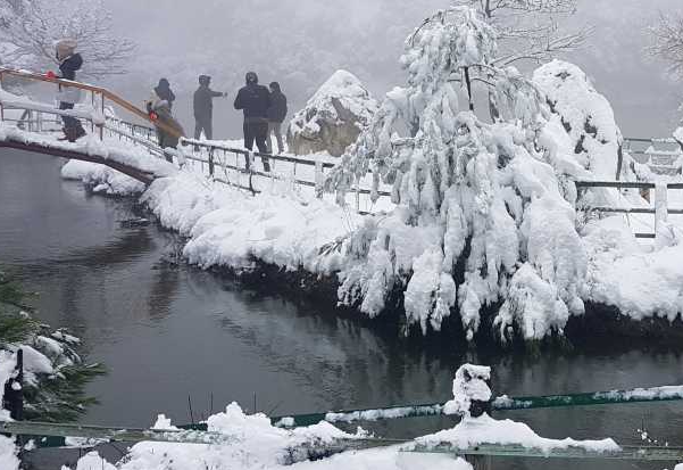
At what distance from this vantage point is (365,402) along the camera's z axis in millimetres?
8997

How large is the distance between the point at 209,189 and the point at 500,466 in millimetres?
11024

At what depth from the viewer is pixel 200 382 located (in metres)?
9.73

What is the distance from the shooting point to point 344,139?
2063 cm

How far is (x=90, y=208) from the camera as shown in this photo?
2013cm

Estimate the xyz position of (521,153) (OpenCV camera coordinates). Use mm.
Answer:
(2443, -1112, 10590)

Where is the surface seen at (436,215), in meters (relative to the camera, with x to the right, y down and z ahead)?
(1.30, -0.26, 10.73)

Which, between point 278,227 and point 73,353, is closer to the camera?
point 73,353

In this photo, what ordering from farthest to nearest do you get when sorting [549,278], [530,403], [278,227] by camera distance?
[278,227] → [549,278] → [530,403]

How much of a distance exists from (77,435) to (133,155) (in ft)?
46.8

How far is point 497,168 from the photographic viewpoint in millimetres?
10497

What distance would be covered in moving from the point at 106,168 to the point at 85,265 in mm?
8223

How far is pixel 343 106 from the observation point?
20.9 meters

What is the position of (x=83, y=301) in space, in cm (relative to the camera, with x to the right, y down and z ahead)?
(-392, 100, 1303)

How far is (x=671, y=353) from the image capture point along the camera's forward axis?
9.87 m

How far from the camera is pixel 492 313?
10448 millimetres

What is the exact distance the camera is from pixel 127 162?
58.7 feet

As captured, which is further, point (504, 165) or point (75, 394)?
point (504, 165)

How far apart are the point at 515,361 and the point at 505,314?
0.61 meters

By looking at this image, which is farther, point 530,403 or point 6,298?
point 6,298

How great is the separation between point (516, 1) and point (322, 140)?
6453 millimetres

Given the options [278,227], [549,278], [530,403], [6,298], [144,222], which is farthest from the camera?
[144,222]

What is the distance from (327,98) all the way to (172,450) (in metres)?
16.9
